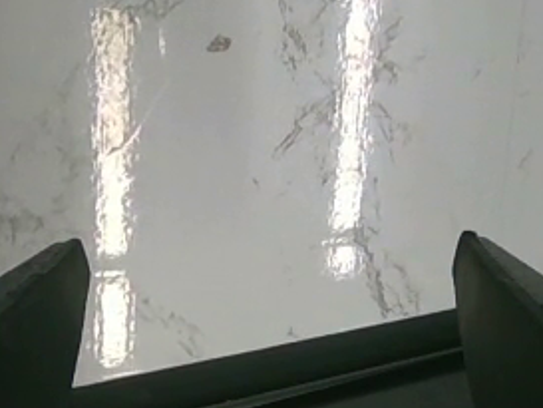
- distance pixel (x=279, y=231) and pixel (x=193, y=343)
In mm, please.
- 61 mm
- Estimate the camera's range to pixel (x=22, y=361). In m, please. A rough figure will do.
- 0.11 m
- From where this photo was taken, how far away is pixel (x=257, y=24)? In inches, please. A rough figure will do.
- 12 in
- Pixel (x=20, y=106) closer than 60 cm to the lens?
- yes
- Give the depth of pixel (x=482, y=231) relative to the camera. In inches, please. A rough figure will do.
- 16 in
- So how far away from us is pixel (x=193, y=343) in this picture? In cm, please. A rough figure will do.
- 35 cm
